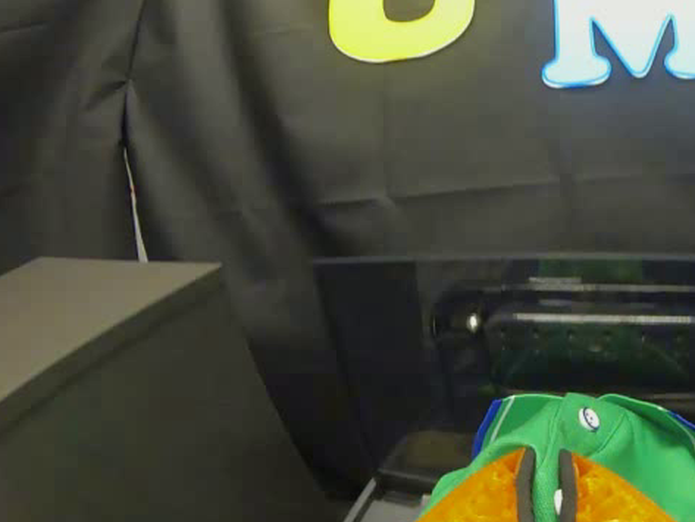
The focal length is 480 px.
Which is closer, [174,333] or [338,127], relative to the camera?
[174,333]

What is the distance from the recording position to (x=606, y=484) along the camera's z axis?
0.096 metres

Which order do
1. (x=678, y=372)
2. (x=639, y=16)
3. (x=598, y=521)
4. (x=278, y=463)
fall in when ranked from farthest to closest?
(x=639, y=16)
(x=278, y=463)
(x=678, y=372)
(x=598, y=521)

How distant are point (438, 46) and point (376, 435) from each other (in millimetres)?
708

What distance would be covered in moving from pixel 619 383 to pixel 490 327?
0.254 feet

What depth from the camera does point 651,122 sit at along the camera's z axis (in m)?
0.600

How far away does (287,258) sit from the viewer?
3.104 feet

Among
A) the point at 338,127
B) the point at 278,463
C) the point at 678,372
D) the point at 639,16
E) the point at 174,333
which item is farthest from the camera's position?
the point at 338,127

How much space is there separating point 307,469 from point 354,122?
649 mm

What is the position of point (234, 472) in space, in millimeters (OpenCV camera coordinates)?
(-101, 170, 322)

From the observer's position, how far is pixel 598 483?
9.8cm

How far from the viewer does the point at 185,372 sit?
305 mm

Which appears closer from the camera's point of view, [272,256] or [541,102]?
[541,102]

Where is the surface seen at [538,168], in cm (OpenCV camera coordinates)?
(29.4, -17.2, 70.6)

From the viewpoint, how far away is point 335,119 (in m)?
0.844

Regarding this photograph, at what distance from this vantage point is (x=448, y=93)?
0.751 metres

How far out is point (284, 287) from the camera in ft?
3.161

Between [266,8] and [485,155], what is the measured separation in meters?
0.574

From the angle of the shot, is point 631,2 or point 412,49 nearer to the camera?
point 631,2

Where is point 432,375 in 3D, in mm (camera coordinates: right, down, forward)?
(48, 79, 282)

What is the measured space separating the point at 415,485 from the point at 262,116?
78.7 cm

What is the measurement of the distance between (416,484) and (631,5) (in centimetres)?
80.0

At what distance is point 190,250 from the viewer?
99.8cm
